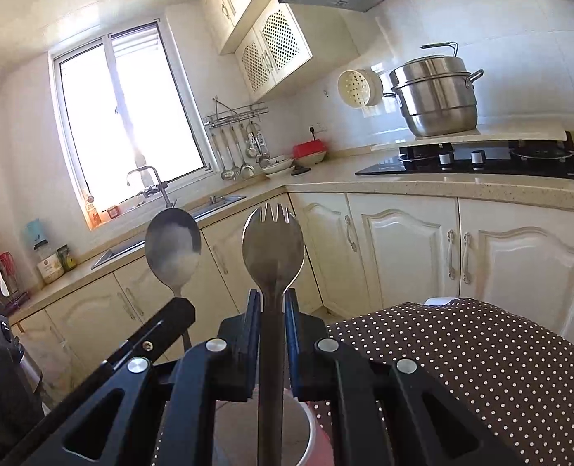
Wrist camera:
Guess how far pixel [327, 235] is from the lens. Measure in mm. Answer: 1045 mm
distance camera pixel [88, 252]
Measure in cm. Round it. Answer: 121 cm
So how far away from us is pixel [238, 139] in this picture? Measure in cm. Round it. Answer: 159 cm
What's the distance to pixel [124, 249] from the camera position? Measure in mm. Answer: 1111 mm
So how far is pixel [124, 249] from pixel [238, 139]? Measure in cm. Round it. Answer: 99 cm
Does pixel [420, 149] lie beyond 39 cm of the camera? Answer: Yes
